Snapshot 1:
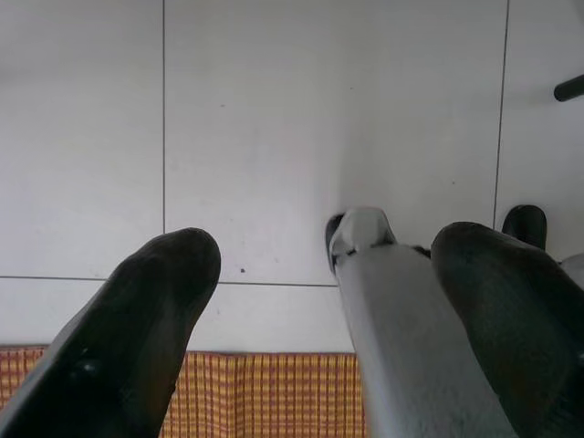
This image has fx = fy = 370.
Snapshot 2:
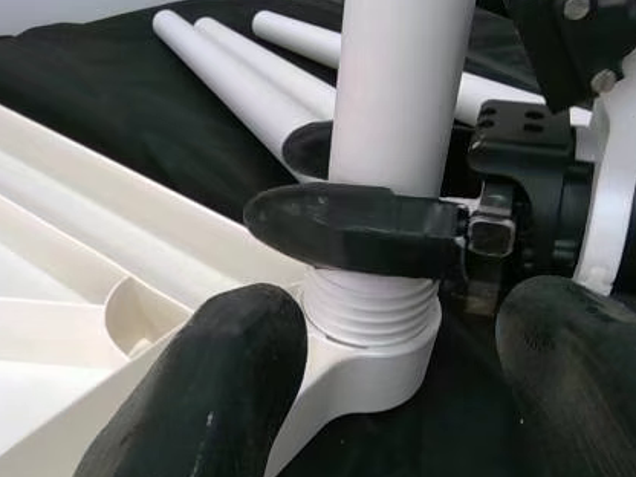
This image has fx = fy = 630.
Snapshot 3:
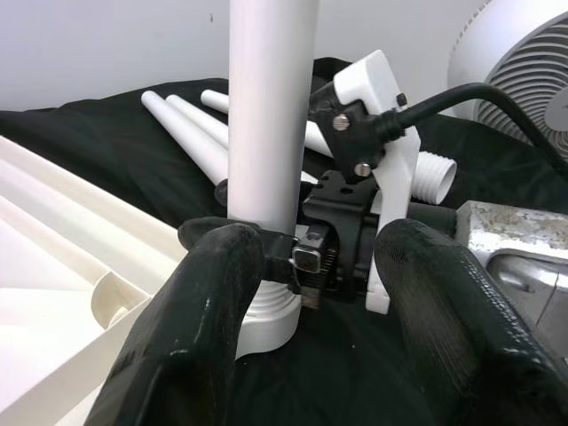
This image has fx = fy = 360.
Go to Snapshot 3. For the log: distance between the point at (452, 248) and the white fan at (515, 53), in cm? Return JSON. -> {"estimate_cm": 48.3}
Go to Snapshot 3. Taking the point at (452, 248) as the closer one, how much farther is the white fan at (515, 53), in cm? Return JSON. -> {"estimate_cm": 36.5}
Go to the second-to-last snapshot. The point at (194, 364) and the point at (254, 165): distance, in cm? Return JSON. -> {"estimate_cm": 28.4}
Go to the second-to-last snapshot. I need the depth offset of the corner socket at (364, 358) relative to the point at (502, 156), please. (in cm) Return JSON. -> {"estimate_cm": 2.7}
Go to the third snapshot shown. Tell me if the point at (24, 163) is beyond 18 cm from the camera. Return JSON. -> {"estimate": true}
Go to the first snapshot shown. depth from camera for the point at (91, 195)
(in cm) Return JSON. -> {"estimate_cm": 62.5}
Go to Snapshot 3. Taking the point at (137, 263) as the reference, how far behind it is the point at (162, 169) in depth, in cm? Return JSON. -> {"estimate_cm": 12.7}
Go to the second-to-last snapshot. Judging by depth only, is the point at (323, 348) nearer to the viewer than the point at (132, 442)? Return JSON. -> {"estimate": false}
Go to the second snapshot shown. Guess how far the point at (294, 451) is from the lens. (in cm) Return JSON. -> {"estimate_cm": 20.0}
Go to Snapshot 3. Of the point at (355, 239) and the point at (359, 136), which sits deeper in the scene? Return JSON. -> {"estimate": "point at (355, 239)"}
